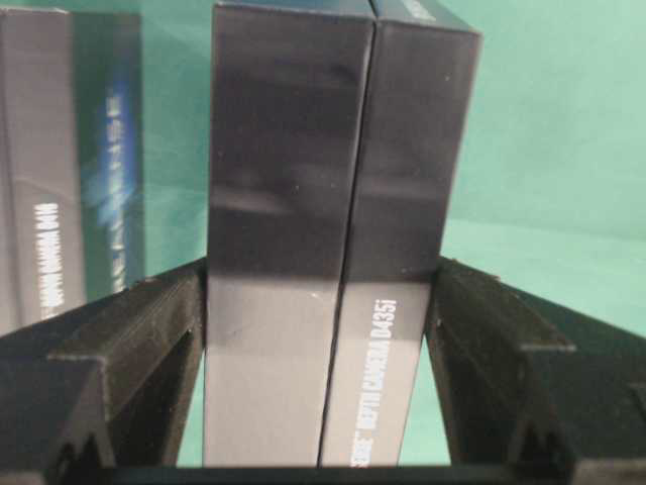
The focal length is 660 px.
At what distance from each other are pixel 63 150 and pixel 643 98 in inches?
9.59

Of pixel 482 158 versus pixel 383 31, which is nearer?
pixel 383 31

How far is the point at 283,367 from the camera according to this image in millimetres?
156

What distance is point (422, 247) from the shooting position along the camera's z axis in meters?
0.141

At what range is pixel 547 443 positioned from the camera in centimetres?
8.4

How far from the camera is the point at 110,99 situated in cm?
24.5

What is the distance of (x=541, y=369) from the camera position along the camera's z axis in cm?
8.7

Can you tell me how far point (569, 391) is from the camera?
3.18 inches

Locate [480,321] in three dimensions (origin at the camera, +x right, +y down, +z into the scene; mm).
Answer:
(27, 11, 109)

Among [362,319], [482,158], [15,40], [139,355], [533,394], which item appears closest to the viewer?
[533,394]

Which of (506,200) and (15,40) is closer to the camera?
(15,40)

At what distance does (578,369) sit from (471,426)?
0.128 ft

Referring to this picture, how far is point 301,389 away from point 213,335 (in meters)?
0.026

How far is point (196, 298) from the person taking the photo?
13.9 centimetres

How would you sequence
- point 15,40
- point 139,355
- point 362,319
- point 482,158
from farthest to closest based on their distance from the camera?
point 482,158 > point 15,40 > point 362,319 > point 139,355

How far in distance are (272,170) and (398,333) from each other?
48 mm

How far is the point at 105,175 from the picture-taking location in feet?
0.802

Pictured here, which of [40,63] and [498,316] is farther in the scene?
[40,63]

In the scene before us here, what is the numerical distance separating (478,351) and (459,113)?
0.048 metres

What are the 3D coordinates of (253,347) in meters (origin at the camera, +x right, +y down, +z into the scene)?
(-0.015, 0.022, 0.153)

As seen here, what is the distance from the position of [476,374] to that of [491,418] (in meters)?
0.010

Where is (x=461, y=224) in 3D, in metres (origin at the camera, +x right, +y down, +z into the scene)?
(0.068, -0.013, 0.310)

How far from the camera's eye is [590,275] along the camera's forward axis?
0.317 metres
